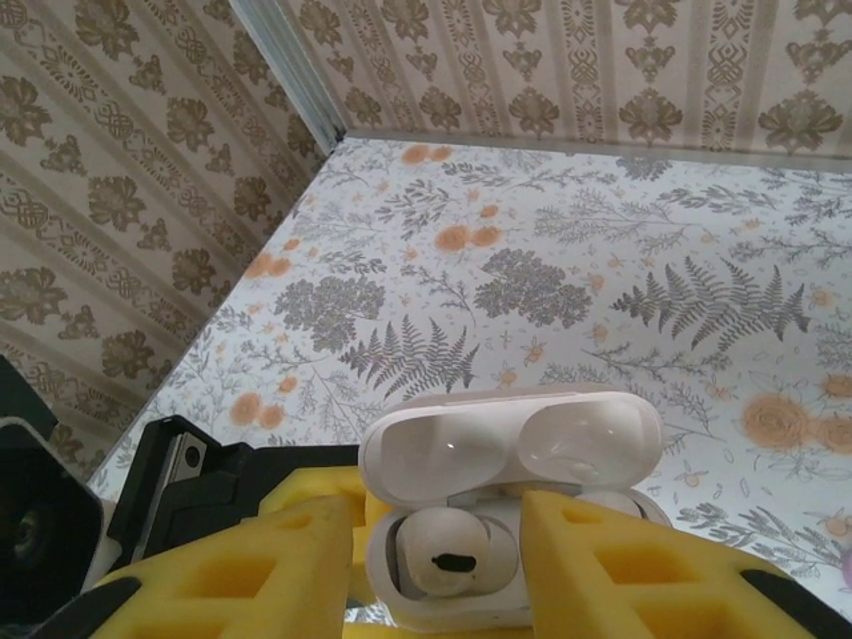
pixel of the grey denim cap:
can't see any grey denim cap
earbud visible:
yes
